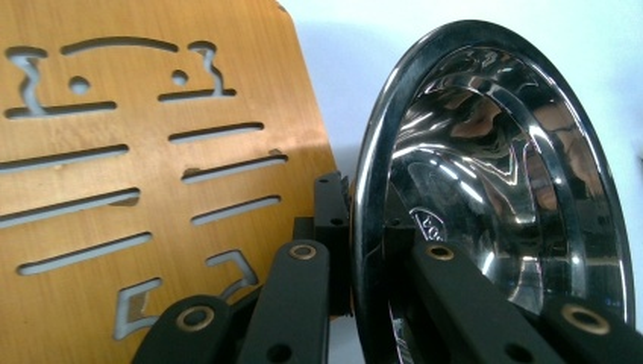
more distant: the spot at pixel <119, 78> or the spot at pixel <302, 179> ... The spot at pixel <302, 179>
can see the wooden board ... Yes
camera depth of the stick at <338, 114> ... No stick in this image
